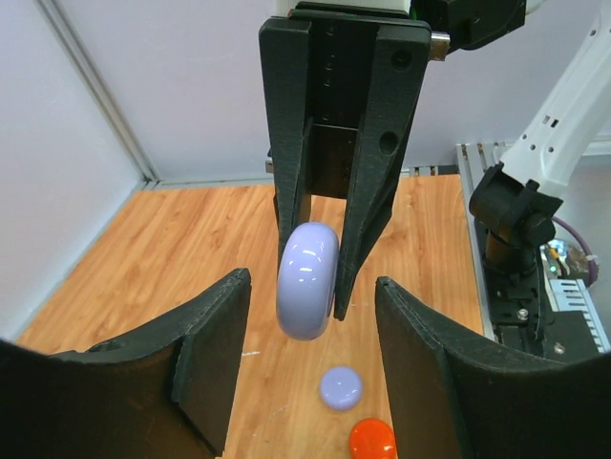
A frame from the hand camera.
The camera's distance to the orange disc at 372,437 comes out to 37.5 cm.
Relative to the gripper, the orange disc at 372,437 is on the right.
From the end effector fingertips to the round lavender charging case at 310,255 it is 1.5 cm.
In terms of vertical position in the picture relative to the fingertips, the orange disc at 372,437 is further down.
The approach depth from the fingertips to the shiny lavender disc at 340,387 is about 5.6 cm.
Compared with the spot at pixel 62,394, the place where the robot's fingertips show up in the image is higher.
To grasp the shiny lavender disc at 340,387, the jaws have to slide right.
